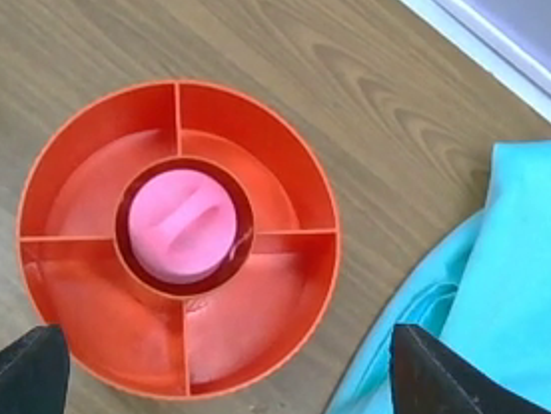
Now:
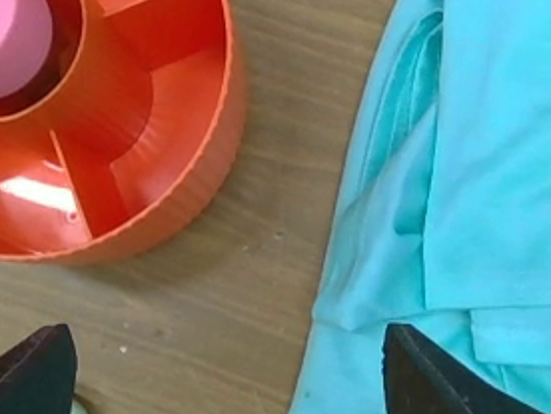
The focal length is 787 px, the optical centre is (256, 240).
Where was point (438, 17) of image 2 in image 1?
[452, 288]
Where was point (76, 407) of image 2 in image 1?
out of view
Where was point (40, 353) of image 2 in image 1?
on the gripper
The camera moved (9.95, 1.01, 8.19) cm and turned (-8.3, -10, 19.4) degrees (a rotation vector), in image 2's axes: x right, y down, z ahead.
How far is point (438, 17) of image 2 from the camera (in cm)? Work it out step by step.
In image 1: (452, 288)
Lens distortion: small
Without the rotation = (452, 288) rotated by (8.3, 10, -19.4) degrees = (591, 78)
Shift in x = 591 - 438 = 153 px
Pixels from centre = 591 - 256 = 335 px
Depth = (focal length * move right - pixels from centre * move ahead) / shift = (787 * 9.95 - 335 * 8.19) / 153 = (7830.65 - 2743.65) / 153 = 5087 / 153 = 33.2 cm
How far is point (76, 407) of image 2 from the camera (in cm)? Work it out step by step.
In image 1: out of view, so can't triangulate
Depth by eye ~ 34.9 cm
